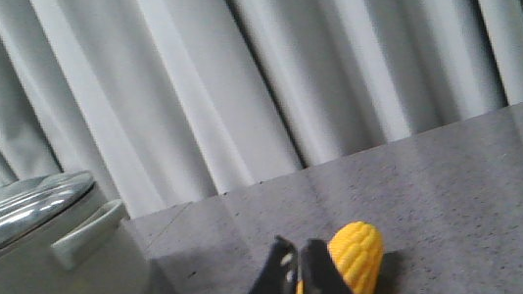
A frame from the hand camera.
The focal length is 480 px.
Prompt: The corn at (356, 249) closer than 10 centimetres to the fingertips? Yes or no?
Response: no

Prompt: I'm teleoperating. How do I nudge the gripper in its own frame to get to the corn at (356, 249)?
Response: 4.7 centimetres to the right; 12.5 centimetres down; 20.3 centimetres forward

